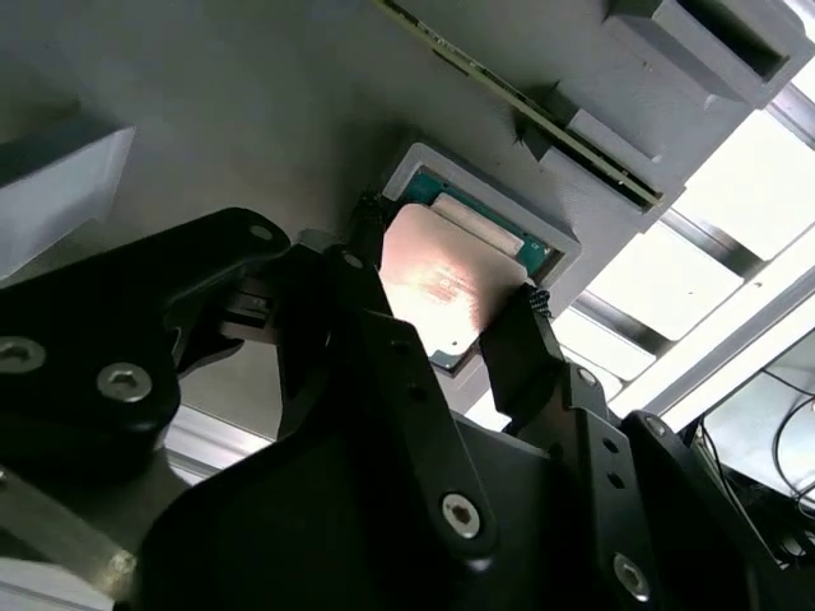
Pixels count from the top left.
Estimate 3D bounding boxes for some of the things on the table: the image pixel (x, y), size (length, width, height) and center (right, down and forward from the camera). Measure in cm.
gray plastic block: [574, 119]; [3.7, 1.5, 2.7]; [4.9, -3.9, 13.0] cm

